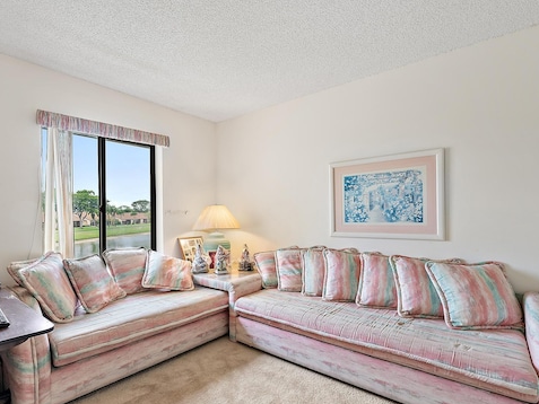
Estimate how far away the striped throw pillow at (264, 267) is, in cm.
312.9
